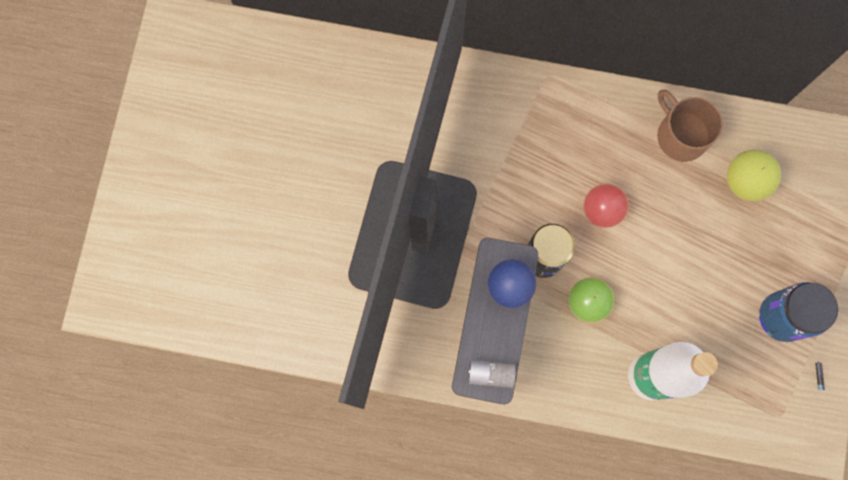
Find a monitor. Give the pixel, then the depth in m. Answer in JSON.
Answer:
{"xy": [410, 221], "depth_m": 1.352}

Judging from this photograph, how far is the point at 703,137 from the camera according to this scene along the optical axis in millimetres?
1614

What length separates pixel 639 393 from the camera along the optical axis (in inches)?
59.76

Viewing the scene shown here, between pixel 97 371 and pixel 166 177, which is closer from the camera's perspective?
pixel 166 177

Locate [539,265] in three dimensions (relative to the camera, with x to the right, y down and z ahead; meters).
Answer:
(0.175, 0.039, 1.481)

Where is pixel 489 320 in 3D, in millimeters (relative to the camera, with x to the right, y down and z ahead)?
(91, 112, 1362)

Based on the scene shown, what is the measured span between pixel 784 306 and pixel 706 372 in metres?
0.281

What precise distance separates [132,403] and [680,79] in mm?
1467

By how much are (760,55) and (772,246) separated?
55.4 cm

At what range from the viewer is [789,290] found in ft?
4.804

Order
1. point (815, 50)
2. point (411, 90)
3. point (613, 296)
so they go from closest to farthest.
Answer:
point (613, 296), point (411, 90), point (815, 50)

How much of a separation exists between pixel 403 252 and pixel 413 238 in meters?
0.061

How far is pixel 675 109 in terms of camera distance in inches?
62.49

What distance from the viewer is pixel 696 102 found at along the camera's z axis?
156.9 cm

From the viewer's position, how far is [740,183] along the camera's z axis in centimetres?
154.2

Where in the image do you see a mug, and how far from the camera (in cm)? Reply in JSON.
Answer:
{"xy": [688, 127], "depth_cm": 161.7}

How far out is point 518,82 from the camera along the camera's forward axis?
5.373 feet

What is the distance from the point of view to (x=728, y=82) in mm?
2130

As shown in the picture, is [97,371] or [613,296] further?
[97,371]
